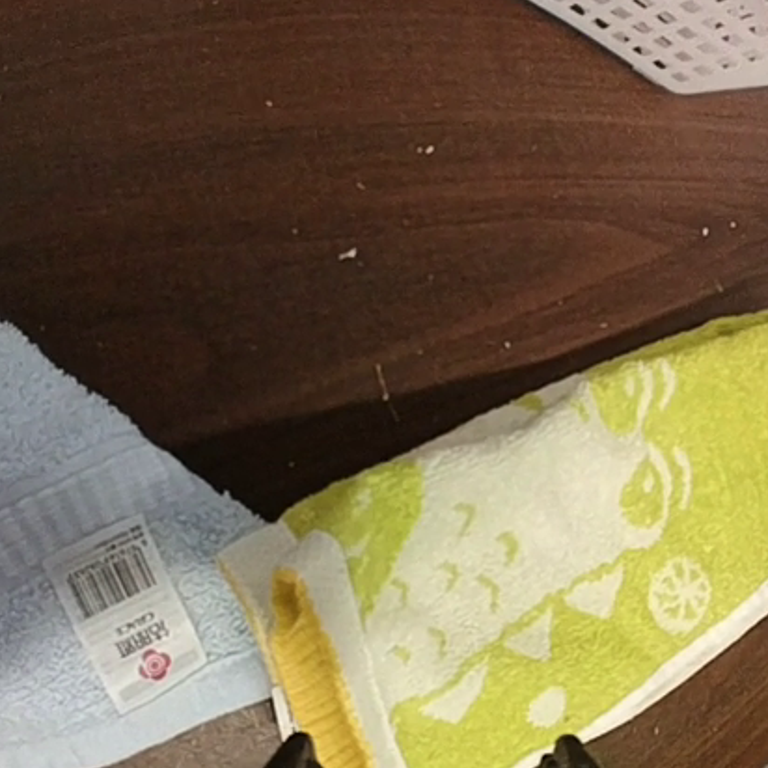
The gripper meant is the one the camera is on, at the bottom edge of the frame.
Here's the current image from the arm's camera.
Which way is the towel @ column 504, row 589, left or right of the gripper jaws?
Easy: right.
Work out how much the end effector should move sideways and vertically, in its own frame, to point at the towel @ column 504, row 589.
Move the gripper 22 mm to the right and 31 mm down.
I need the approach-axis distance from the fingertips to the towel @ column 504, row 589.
Roughly 87 mm ahead of the tips.
